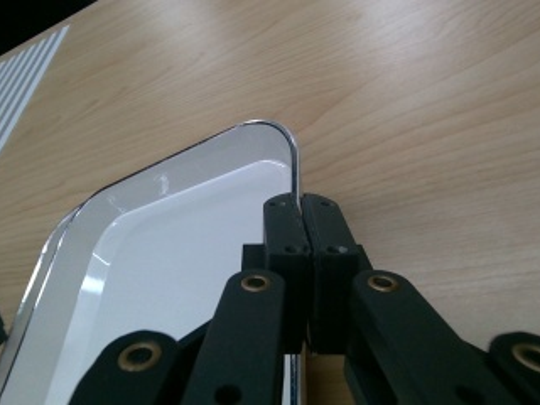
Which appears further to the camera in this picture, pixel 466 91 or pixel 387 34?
pixel 387 34

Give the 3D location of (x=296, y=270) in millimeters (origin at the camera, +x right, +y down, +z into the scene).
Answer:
(6, 15, 80)

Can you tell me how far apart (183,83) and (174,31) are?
91 millimetres

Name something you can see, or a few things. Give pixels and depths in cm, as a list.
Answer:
- tray (164,253): 19.7 cm

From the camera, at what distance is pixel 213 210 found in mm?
198

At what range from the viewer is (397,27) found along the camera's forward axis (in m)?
0.213

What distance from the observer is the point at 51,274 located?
0.197m

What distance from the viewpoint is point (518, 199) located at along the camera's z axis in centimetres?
13.7

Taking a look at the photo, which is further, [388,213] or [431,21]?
[431,21]

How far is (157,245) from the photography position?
0.203 meters

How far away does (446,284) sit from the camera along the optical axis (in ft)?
0.438

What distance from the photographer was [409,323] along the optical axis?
61 millimetres

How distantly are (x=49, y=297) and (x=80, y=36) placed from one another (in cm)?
39.6

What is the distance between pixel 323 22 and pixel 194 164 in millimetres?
134

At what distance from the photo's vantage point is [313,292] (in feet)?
0.266

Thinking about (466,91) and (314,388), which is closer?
(314,388)

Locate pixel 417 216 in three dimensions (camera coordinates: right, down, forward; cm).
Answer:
(6.1, 0.6, 15.1)

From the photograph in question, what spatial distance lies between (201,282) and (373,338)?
12.5 centimetres
